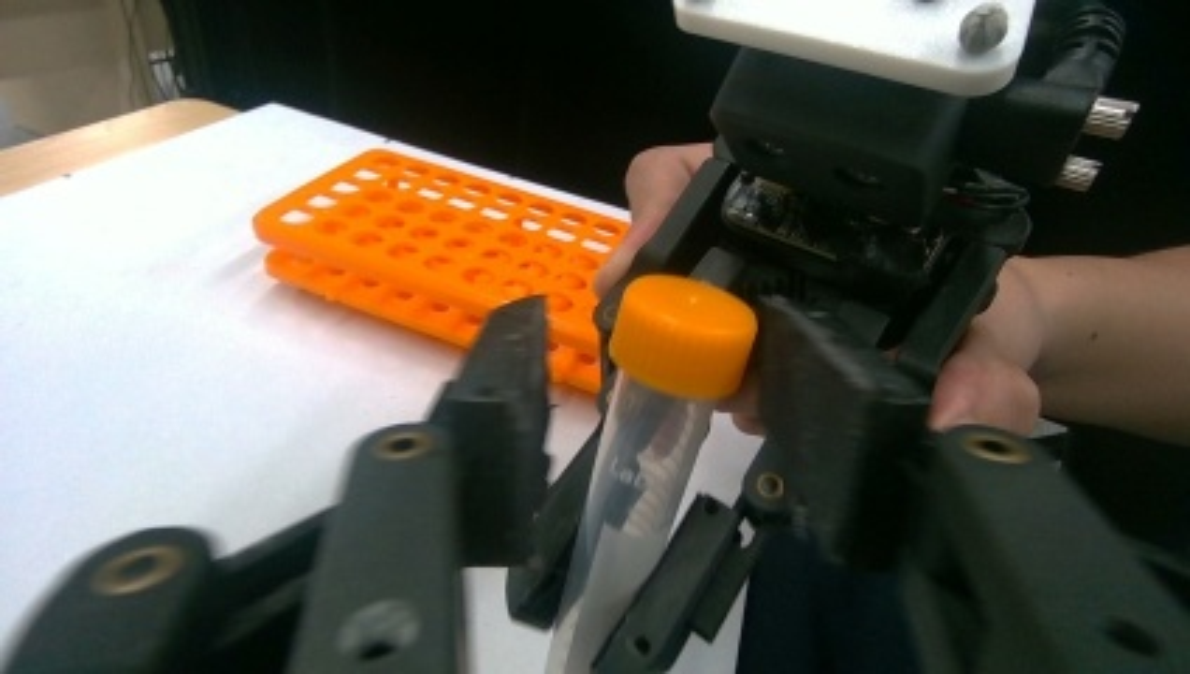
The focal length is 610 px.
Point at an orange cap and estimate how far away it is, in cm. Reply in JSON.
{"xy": [683, 335], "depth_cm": 9.0}
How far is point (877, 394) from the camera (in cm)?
7.1
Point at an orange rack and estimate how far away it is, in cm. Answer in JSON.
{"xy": [422, 234], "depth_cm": 35.0}
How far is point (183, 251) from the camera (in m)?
0.374
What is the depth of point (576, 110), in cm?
106.7
